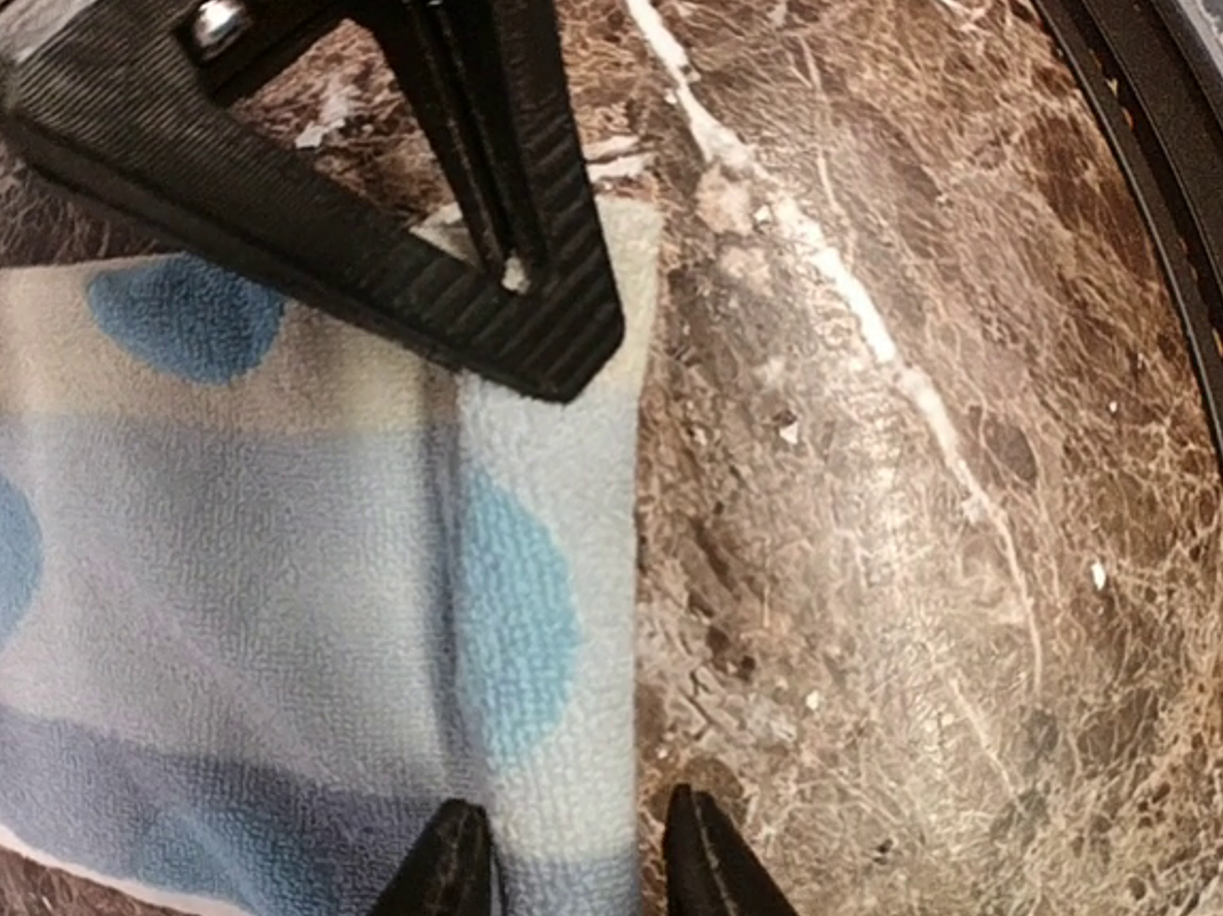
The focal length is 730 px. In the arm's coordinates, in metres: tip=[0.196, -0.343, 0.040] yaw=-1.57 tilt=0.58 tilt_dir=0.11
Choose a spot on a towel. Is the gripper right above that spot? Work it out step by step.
Towel: at (261, 584)
Spot straight below the gripper: (579, 826)
Offset right in the picture ≈ -0.054 m
Offset up in the picture ≈ 0.034 m
Picture right, in the arm's axes = (cos(yaw), sin(yaw)) = (cos(-1.57), sin(-1.57)) = (0.001, -1.000)
Picture up, in the arm's axes = (-sin(yaw), cos(yaw)) = (1.000, 0.001)
Move = offset right * picture right + offset up * picture up = -0.054 * (0.001, -1.000) + 0.034 * (1.000, 0.001) = (0.034, 0.054) m
New position = tip + move = (0.196, -0.343) + (0.034, 0.054) = (0.230, -0.289) m
Length of the move = sqrt(0.034^2 + 0.054^2) = 0.064 m
Lined up (within 0.02 m)? 0.064 >= 0.02, so no
